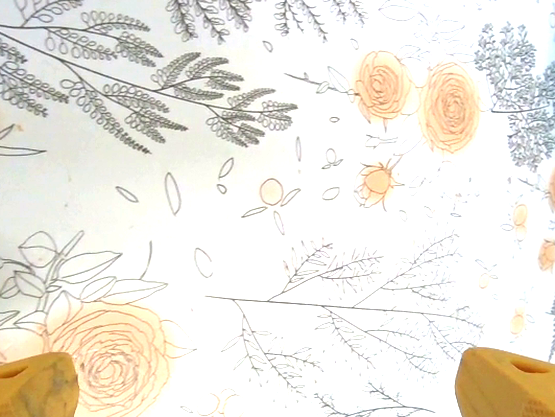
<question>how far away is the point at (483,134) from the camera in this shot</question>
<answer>201 millimeters</answer>
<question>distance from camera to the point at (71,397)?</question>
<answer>90 millimeters</answer>
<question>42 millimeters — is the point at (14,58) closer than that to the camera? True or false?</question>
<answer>false</answer>
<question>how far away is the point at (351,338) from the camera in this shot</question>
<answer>169 millimeters</answer>
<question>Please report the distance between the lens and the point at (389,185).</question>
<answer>172 millimeters</answer>
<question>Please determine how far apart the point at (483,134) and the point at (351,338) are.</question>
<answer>116 millimeters</answer>
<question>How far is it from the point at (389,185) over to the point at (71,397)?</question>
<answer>135 millimeters</answer>
